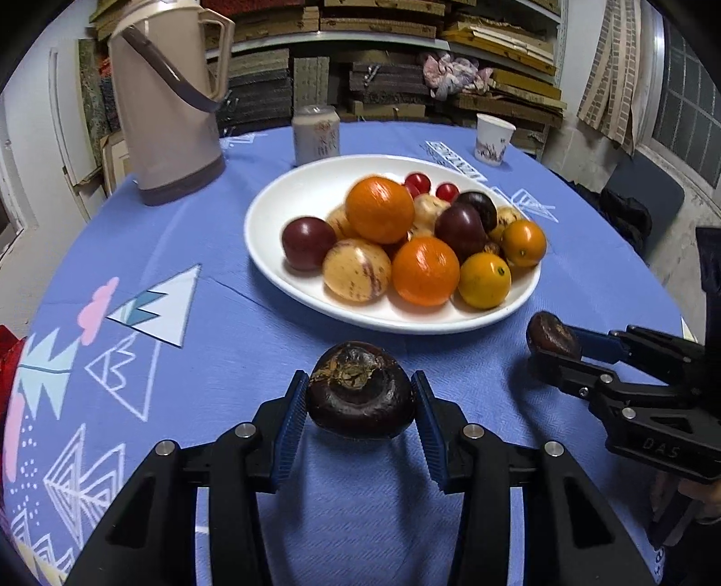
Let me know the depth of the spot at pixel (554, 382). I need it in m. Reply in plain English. The z-distance from the camera to the spot at pixel (554, 382) is 0.120 meters.
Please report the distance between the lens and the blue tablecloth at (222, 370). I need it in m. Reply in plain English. Seen from the camera, the blue tablecloth at (222, 370) lies at a depth of 0.162 meters.
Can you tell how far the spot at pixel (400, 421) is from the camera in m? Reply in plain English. Relative to the camera, the spot at pixel (400, 421) sits at a depth of 0.101 meters.
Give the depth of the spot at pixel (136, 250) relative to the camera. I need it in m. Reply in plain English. In this image, the depth of the spot at pixel (136, 250) is roughly 0.252 meters.
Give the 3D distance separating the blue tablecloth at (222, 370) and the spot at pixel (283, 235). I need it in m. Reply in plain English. The Euclidean distance from the blue tablecloth at (222, 370) to the spot at pixel (283, 235) measures 0.100 meters.
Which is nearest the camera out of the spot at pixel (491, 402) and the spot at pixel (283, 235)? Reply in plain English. The spot at pixel (491, 402) and the spot at pixel (283, 235) differ in depth, and the closer of them is the spot at pixel (491, 402).
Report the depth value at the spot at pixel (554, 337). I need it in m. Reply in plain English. The distance from the camera to the spot at pixel (554, 337) comes out to 0.131 meters.
